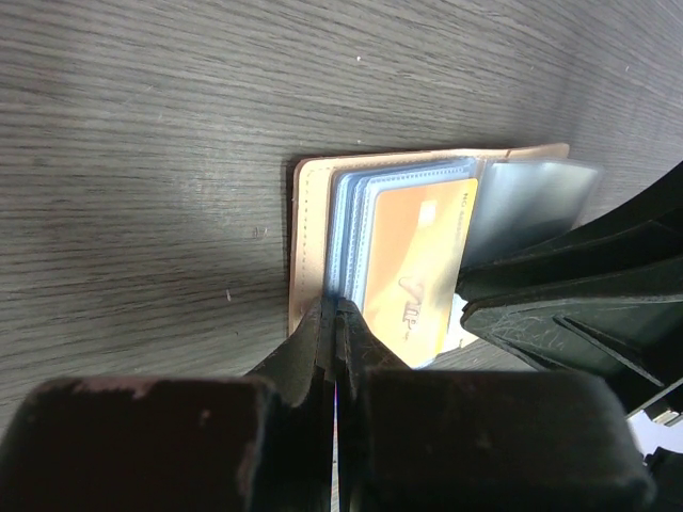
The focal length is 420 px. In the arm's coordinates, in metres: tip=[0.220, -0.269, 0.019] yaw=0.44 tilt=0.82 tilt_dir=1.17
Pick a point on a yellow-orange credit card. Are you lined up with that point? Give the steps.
Yellow-orange credit card: at (421, 226)
Going straight down, the gripper lands at: (319, 301)
Offset right in the image ≈ 0.035 m
Offset up in the image ≈ 0.025 m
Image right, in the arm's axes = (cos(yaw), sin(yaw)) = (cos(0.44), sin(0.44)) = (0.905, 0.426)
Image up, in the arm's axes = (-sin(yaw), cos(yaw)) = (-0.426, 0.905)
Move = offset right × image right + offset up × image up = 0.035 × (0.905, 0.426) + 0.025 × (-0.426, 0.905) = (0.021, 0.038) m
New position = tip + move = (0.220, -0.269) + (0.021, 0.038) = (0.241, -0.231) m
Length of the move = √(0.021² + 0.038²) = 0.043 m
Lined up (within 0.02 m)? 0.043 ≥ 0.02, so no
